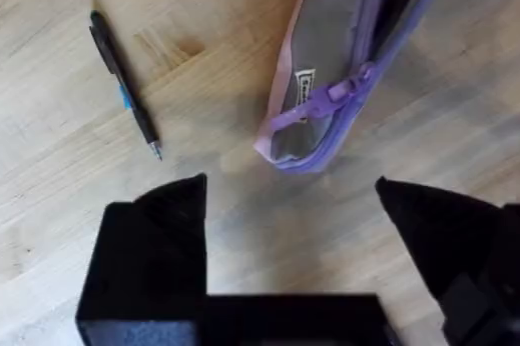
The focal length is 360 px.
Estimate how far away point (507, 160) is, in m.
0.329
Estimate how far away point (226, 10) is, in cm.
33.1
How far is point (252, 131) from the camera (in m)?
0.340
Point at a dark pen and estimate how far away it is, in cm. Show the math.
Pixel: (101, 31)
Edge pixels: (92, 12), (158, 158)
Size in the image = √((158 − 92)² + (158 − 12)²) = 160 px
Physical size ≈ 14.4 cm
Depth = focal length × physical size ÷ size in the image = 360 × 14.4 ÷ 160 = 32.4 cm
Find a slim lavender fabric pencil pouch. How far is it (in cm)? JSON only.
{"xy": [355, 21], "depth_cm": 23.6}
